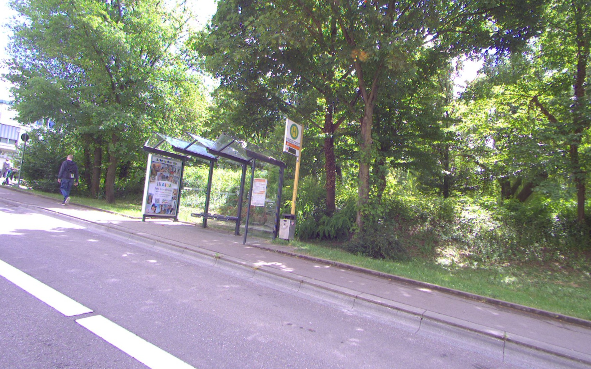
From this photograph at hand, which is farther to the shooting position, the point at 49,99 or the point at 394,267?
the point at 49,99

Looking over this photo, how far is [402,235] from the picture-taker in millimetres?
12077

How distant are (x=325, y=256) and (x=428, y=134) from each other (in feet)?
20.0

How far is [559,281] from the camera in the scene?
27.3ft

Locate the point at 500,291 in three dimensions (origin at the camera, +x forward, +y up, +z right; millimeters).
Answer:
(6442, -2059, 4096)

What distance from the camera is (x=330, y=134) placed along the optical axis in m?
13.5

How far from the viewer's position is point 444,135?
10.5 m

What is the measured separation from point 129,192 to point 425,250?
1866 cm

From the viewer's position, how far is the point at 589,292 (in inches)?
296

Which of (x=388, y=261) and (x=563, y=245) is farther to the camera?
(x=563, y=245)

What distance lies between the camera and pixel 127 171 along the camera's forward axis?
79.0ft

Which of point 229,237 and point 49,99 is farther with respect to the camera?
point 49,99

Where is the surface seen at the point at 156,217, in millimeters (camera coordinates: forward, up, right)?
(11697, -1102, -4788)

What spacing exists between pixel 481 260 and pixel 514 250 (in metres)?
1.28

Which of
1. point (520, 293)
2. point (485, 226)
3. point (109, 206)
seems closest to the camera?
point (520, 293)

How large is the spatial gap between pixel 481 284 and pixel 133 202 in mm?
18521

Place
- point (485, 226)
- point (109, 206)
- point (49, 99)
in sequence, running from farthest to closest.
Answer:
point (109, 206)
point (49, 99)
point (485, 226)

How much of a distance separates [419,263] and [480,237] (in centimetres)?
316

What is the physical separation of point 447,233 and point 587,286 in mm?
4315

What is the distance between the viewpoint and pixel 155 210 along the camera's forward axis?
11.7 m

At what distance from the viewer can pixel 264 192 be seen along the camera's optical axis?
10.4 metres

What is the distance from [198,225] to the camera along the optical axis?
13393 millimetres

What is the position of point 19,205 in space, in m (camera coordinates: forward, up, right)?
(11.94, -0.73, -9.59)
